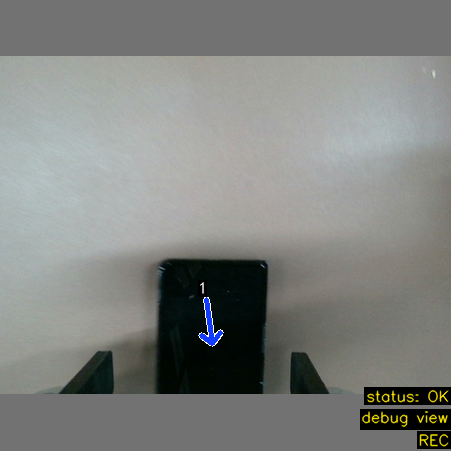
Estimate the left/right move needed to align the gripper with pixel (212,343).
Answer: right by 0.5 centimeters
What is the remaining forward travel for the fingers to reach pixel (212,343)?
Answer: 1.3 centimeters
